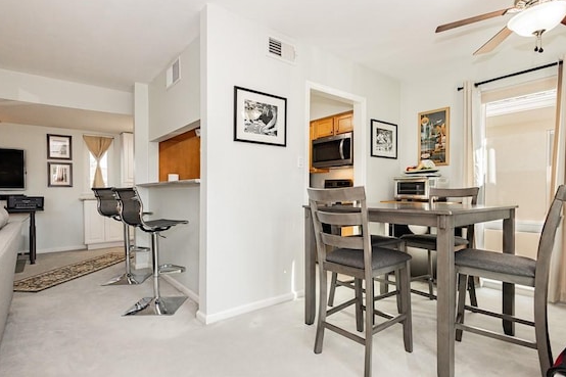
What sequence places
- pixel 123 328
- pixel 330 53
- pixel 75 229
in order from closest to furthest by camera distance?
pixel 123 328, pixel 330 53, pixel 75 229

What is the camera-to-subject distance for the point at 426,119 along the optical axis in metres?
4.12

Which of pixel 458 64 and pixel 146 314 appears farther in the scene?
pixel 458 64

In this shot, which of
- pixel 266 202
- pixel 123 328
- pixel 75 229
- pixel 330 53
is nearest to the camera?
pixel 123 328

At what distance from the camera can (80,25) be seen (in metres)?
2.75

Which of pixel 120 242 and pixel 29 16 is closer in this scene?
pixel 29 16

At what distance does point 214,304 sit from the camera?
2.47 m

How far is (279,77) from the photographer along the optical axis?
2.96 m

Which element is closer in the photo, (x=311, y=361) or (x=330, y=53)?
(x=311, y=361)

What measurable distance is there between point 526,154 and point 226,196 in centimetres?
315

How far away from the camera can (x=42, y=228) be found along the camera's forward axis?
5.22m

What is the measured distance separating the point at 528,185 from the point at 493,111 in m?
0.89

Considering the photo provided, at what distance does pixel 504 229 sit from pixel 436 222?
1067mm

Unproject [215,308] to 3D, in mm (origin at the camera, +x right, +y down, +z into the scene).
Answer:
(-545, 957, 2471)

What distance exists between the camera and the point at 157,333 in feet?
7.28

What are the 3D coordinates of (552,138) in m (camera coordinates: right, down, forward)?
(2.67, -0.49, 3.22)

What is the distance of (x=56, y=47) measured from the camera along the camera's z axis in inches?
124

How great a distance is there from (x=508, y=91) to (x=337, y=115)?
1909 millimetres

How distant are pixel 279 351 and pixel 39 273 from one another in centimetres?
362

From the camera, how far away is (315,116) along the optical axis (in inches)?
190

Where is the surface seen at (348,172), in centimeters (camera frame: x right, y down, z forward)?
(90, -22, 436)

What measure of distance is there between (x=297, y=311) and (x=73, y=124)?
477 centimetres

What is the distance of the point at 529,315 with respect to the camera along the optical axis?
264cm
